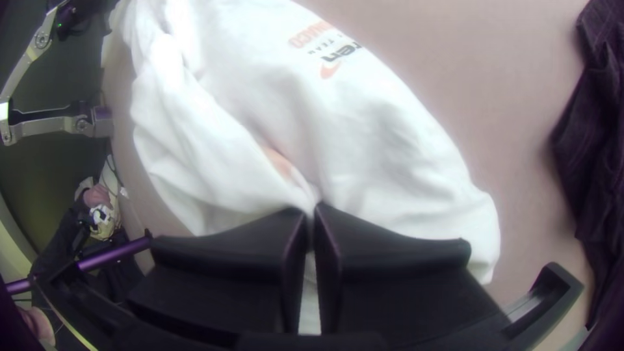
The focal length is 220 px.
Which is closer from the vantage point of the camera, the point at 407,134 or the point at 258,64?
the point at 407,134

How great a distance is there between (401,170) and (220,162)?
9.5 cm

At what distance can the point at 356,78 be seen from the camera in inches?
4.23

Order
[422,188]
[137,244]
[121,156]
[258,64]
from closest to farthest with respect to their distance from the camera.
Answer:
[422,188]
[258,64]
[137,244]
[121,156]

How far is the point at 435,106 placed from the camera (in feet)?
0.368

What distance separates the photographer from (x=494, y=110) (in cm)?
9.5

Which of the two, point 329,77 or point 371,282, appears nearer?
point 371,282

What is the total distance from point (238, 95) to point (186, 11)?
0.127 metres

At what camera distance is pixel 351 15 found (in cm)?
12.5

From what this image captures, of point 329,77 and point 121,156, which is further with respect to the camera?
point 121,156

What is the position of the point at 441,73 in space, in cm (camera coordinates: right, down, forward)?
(7.3, -4.4, 10.8)

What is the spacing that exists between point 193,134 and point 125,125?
0.397 m

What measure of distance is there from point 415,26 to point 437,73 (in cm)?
3.2

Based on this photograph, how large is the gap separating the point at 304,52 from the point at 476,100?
0.341 feet

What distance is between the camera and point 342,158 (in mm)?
106

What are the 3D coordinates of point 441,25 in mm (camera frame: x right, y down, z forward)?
(76, -73, 101)

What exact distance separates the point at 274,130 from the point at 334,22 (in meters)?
0.082

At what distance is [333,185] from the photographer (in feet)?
0.350

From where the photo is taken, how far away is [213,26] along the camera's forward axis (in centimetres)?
14.1

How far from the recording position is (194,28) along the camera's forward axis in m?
0.148

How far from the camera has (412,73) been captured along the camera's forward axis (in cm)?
11.6

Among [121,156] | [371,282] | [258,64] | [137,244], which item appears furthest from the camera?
[121,156]

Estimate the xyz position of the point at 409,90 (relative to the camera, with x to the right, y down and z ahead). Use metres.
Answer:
(0.054, -0.033, 0.114)
